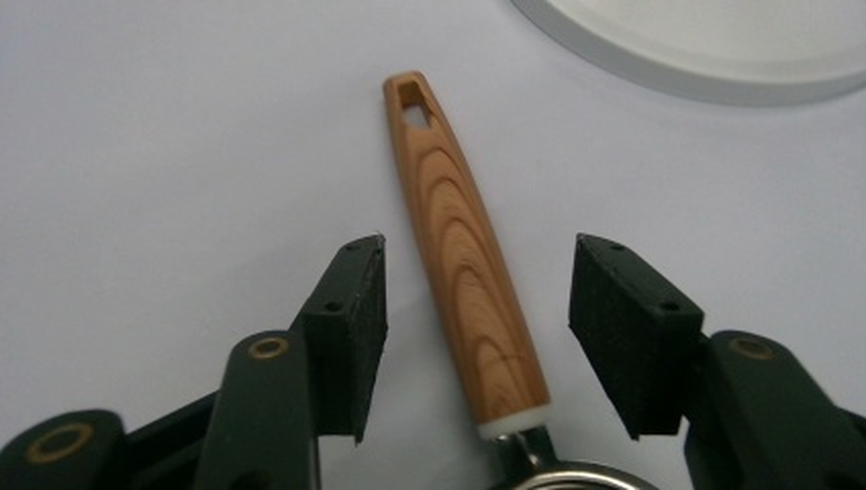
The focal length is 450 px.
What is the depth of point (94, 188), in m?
0.147
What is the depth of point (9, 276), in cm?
13.6
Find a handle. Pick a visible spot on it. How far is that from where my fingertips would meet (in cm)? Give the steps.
Where the fingertips would meet: pixel (471, 274), depth ≈ 11.4 cm
Handle: pixel (495, 356), depth ≈ 11.6 cm
Forward = object depth - fingertip depth = 11.6 - 11.4 = 0.2 cm
Right of the fingertips ≈ 0.7 cm
Down from the fingertips ≈ 2.2 cm
Total distance = √(forward² + right² + down²) = √(0.2² + 0.7² + 2.2²) = 2.3 cm
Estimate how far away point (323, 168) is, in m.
0.153
